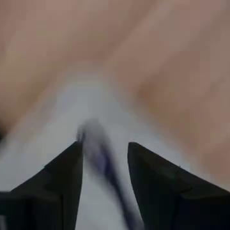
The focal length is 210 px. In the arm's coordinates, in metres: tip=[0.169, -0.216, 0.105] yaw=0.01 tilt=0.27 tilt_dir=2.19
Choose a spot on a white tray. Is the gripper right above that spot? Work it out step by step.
White tray: pixel (43, 128)
Going straight down, the gripper lands at: (116, 121)
Error right in the picture ≈ -0.084 m
Error up in the picture ≈ -0.012 m
Picture right, in the arm's axes = (cos(yaw), sin(yaw)) = (cos(0.01), sin(0.01)) = (1.000, 0.010)
Picture up, in the arm's axes = (-sin(yaw), cos(yaw)) = (-0.010, 1.000)
Move = error right · picture right + error up · picture up = -0.084 · (1.000, 0.010) + (-0.012) · (-0.010, 1.000) = (-0.084, -0.013) m
Goal = tip + move = (0.169, -0.216) + (-0.084, -0.013) = (0.085, -0.229) m
Distance to move = √((-0.084)² + (-0.013)²) = 0.085 m
Lined up (within 0.02 m)? 0.085 ≥ 0.02, so no
